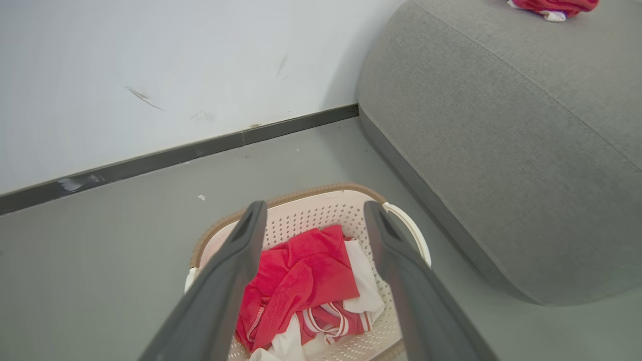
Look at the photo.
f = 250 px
Operator: I'm wondering how far the surface at x=79, y=125 is from the surface at x=353, y=304. (in mm)
Robot: The actual distance between the surface at x=353, y=304 and the surface at x=79, y=125 is close to 530 mm.
Operator: I'm wondering how far the cream perforated plastic basket at pixel x=321, y=216 is from the large grey woven sofa at pixel x=501, y=151. (in mm)
Robot: The actual distance between the large grey woven sofa at pixel x=501, y=151 and the cream perforated plastic basket at pixel x=321, y=216 is close to 282 mm.
Operator: I'm wondering how far the surface at x=125, y=317 is from the surface at x=326, y=265. (in mm)
Robot: The actual distance between the surface at x=326, y=265 and the surface at x=125, y=317 is close to 315 mm.
Operator: I'm wondering how far the surface at x=52, y=322 is from the surface at x=499, y=24. (in mm)
Robot: The actual distance between the surface at x=499, y=24 and the surface at x=52, y=322 is close to 786 mm.
Operator: The large grey woven sofa at pixel x=501, y=151 or the cream perforated plastic basket at pixel x=321, y=216, farther from camera?
Robot: Of the pair the large grey woven sofa at pixel x=501, y=151 and the cream perforated plastic basket at pixel x=321, y=216, the one farther out is the cream perforated plastic basket.
Operator: From where the camera is, is the surface at x=163, y=192 the more distant one compared to the surface at x=353, y=304?
Robot: yes
Operator: distance camera the surface at x=499, y=24
(in mm)
Robot: The surface at x=499, y=24 is at a depth of 339 mm.
